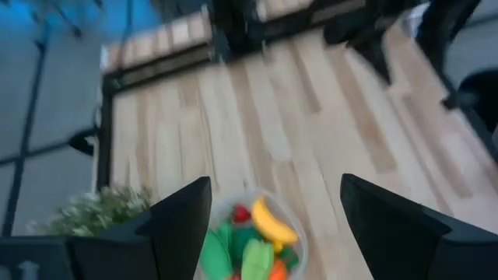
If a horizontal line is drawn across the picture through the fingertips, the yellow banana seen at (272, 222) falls below it.
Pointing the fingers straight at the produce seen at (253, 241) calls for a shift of 0.8 centimeters to the left and 22.3 centimeters down.
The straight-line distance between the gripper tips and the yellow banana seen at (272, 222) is 33.3 centimeters.
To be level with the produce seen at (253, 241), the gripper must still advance 22.0 centimeters.
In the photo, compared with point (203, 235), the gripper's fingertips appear higher.
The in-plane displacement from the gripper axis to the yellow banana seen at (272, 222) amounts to 2.4 centimeters to the right and 21.4 centimeters down.
